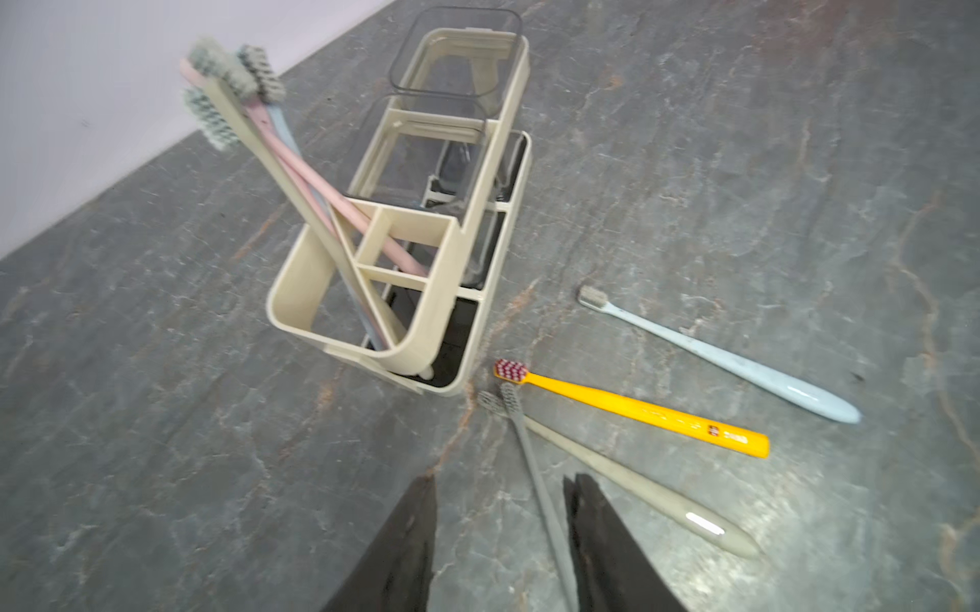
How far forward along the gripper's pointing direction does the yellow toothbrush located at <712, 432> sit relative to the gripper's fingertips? roughly 96 mm
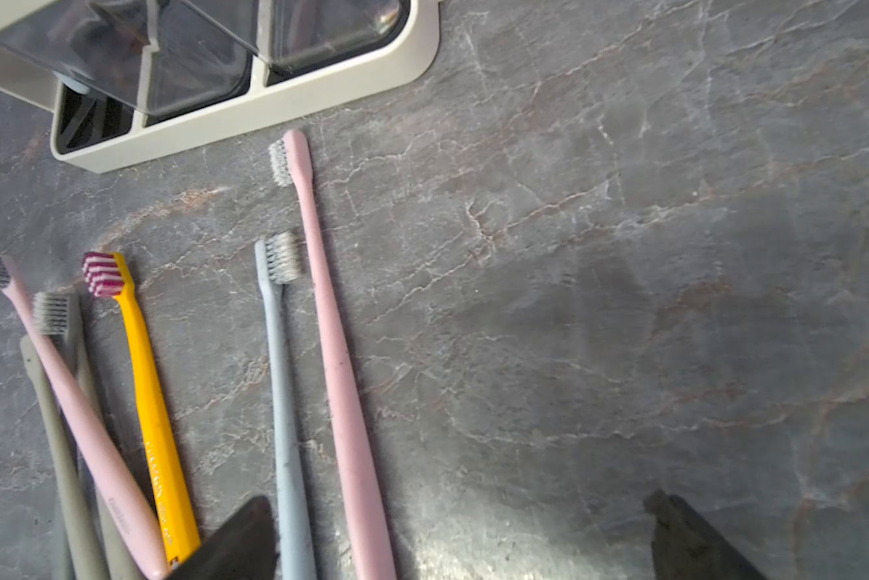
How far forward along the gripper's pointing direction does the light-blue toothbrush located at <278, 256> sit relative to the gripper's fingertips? roughly 105 mm
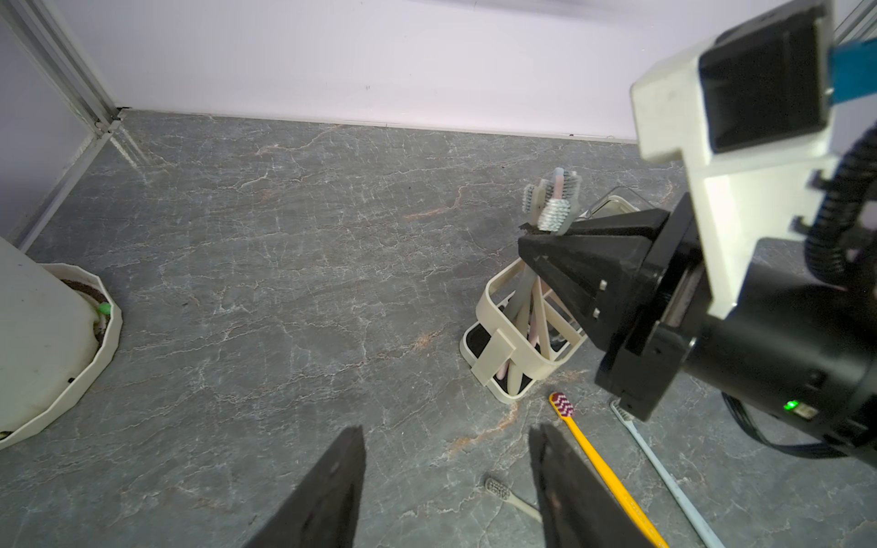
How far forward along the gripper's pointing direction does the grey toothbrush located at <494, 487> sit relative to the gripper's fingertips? roughly 98 mm
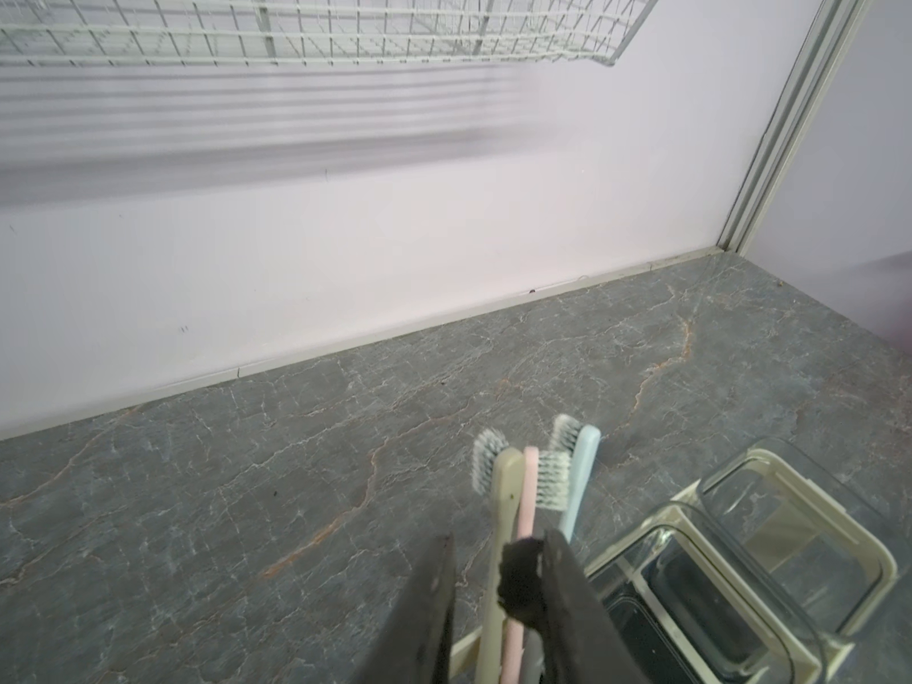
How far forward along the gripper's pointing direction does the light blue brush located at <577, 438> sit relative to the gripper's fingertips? roughly 44 mm
